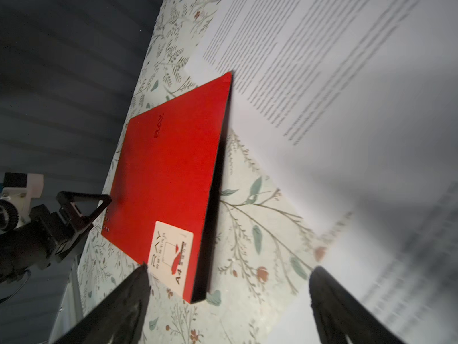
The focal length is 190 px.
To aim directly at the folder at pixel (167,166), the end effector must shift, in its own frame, down.
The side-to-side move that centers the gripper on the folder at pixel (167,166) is 87 mm to the left.
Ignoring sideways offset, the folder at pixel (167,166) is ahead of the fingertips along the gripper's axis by 184 mm.
